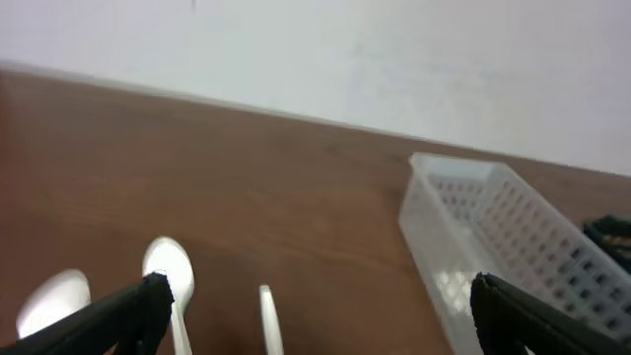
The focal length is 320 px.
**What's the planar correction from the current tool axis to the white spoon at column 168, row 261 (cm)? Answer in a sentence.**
The alignment correction needed for the white spoon at column 168, row 261 in the end effector's frame is 13.3 cm to the left and 11.9 cm down.

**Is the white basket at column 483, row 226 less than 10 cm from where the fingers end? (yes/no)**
No

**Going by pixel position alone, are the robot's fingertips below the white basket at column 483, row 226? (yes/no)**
Yes.

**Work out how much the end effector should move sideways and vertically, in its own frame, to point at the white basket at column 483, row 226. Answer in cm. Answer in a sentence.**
Go 19.5 cm to the right and 14.4 cm down.

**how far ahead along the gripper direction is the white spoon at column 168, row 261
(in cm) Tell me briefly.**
Approximately 15.0 cm.

